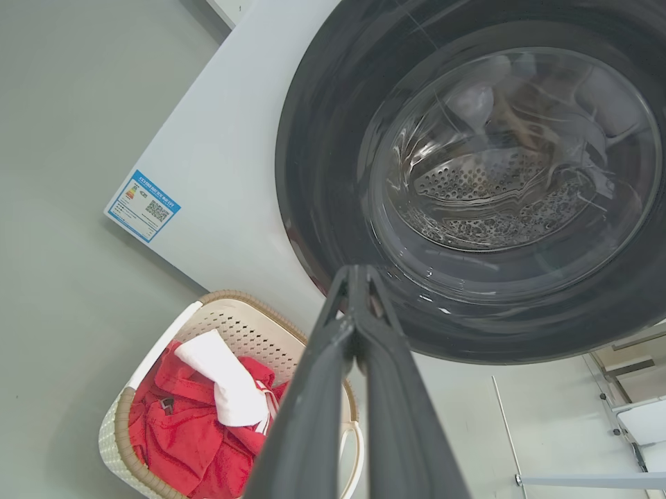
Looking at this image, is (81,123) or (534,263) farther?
(81,123)

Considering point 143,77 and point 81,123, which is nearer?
point 81,123

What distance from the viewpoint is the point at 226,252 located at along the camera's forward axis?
50.2cm

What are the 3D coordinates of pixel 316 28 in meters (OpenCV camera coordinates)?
(-0.014, -0.193, 0.300)

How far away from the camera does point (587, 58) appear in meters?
0.279

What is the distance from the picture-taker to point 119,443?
31.9 cm

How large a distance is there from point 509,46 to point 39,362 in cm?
60.0

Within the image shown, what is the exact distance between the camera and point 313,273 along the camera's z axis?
0.441 m

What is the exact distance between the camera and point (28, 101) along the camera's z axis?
1.734 feet

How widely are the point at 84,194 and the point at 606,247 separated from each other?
0.722 m

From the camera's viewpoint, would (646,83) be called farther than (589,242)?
No

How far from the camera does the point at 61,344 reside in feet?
1.392

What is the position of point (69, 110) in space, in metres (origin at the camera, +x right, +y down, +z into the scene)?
(-0.434, -0.230, 0.574)

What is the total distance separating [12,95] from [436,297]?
69.3 cm

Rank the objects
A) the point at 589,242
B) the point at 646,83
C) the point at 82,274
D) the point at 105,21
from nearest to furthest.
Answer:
the point at 646,83 → the point at 589,242 → the point at 82,274 → the point at 105,21

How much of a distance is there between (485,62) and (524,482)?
135.7 cm

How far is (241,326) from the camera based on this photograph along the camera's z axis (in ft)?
1.650

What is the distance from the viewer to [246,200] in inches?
17.15

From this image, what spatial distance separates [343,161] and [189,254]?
0.293 metres

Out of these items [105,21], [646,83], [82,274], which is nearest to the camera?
[646,83]

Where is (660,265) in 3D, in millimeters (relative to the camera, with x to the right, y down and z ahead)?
(366, 18, 347)

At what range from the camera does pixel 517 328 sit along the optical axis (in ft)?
1.490

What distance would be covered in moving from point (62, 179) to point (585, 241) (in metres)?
0.725
